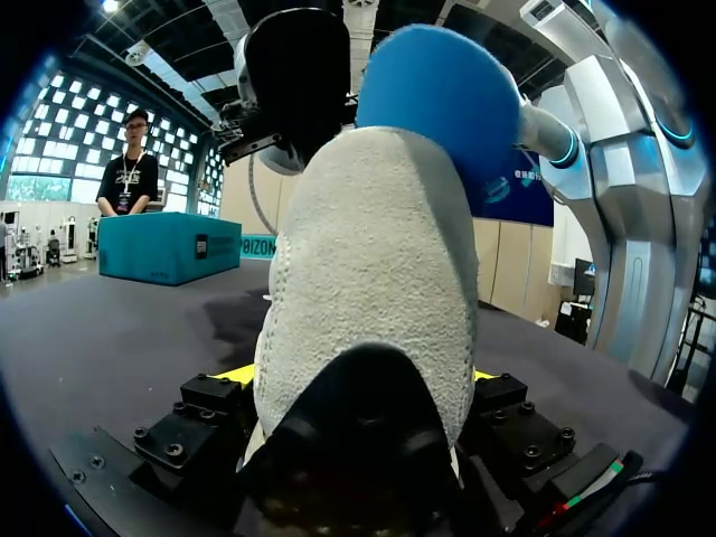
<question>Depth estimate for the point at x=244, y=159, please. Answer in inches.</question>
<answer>90.8 inches</answer>
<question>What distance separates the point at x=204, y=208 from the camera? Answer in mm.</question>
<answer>5414 millimeters</answer>
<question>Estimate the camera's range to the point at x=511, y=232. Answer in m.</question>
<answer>2.105 meters</answer>
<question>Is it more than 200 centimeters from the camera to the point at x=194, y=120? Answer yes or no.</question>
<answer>yes</answer>
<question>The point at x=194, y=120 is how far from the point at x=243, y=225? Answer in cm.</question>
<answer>536.0 centimeters</answer>
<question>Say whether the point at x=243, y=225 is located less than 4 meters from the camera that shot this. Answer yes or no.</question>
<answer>yes</answer>
